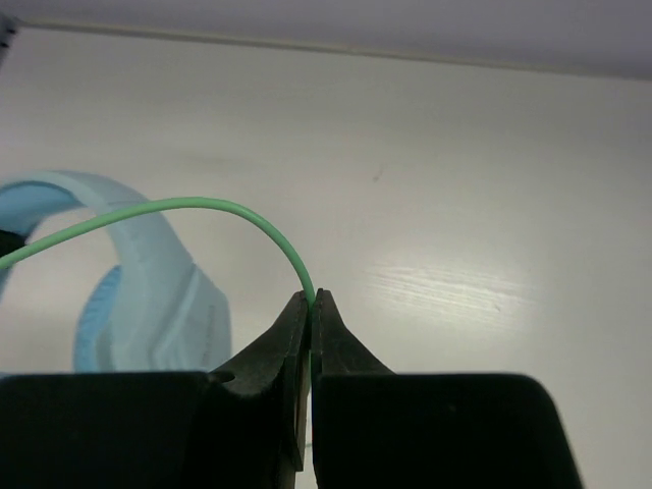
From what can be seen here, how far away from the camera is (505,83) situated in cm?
54.1

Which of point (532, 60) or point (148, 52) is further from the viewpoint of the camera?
point (148, 52)

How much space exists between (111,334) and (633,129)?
23.91 inches

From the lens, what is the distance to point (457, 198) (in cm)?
49.9

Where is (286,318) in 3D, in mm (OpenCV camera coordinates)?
(-12, 20, 113)

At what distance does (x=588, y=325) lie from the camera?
43.7 cm

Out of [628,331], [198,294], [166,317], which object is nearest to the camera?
[166,317]

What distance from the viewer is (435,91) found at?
54.9 cm

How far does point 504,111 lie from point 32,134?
0.69m

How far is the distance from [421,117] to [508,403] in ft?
1.81

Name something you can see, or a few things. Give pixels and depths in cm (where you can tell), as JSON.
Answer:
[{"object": "headphones", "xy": [153, 295], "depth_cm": 21.5}, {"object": "thin pale green cable", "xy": [222, 205]}]

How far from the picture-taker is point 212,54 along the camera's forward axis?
614 millimetres

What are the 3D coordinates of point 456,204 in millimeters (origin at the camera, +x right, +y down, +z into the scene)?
(159, -53, 497)

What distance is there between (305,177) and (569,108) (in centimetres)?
35.7

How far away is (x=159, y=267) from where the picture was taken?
22.5 centimetres

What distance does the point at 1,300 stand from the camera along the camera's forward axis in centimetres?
52.7

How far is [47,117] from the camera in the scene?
611 mm
